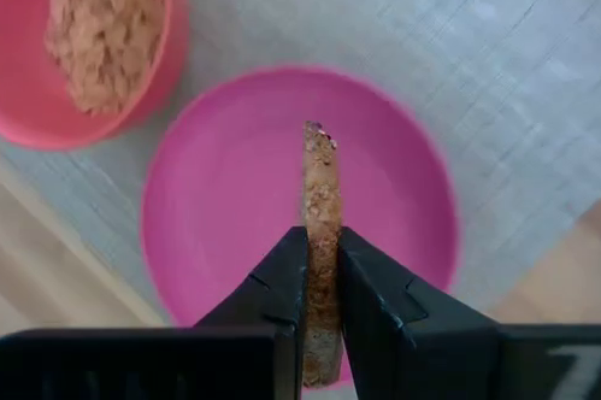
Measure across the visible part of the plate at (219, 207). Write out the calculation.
Physical span ~ 18.7 cm
Edge pixels: (142, 208), (446, 170)
Span in the image = sqrt((446 - 142)**2 + (208 - 170)**2) = 306 px
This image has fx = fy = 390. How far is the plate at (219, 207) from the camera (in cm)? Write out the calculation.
Depth = focal length * physical span / span in the image = 390 * 18.7 / 306 = 23.8 cm
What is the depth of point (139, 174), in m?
0.283
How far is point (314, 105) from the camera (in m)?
0.241
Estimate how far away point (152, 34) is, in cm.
25.4
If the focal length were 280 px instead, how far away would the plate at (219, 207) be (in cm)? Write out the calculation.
Depth = focal length * physical span / span in the image = 280 * 18.7 / 306 = 17.1 cm
